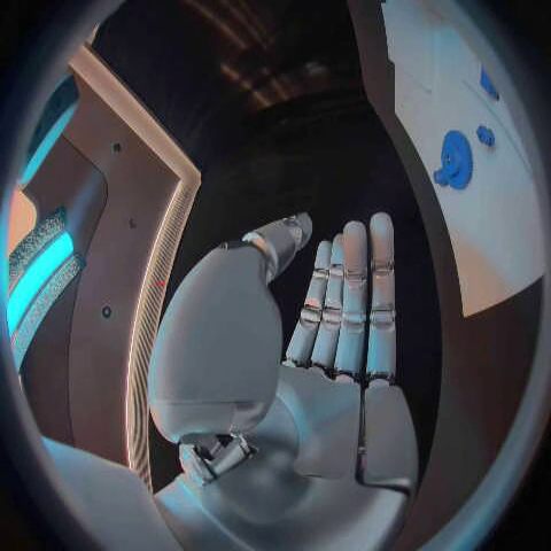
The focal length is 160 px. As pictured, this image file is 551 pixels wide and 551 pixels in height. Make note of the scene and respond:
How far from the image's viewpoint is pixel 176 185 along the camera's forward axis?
4.566 ft

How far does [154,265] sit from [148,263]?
0.069m

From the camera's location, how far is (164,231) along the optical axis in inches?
49.83

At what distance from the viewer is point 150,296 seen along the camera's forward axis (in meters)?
1.143

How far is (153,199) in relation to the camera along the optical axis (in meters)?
1.185

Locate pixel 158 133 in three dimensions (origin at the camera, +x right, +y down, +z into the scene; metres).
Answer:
(-1.292, -1.248, 1.137)

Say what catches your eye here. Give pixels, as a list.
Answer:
- board (482, 241)
- gear (454, 158)

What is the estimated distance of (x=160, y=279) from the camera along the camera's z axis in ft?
3.978

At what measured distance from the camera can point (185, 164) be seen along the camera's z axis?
1426mm

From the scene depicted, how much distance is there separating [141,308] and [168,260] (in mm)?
442

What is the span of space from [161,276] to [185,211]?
577 millimetres

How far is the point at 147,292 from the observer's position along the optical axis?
1126 mm

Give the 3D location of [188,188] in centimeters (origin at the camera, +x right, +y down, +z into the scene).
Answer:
(-95.6, -75.7, 143.5)

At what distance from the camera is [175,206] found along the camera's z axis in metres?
1.337
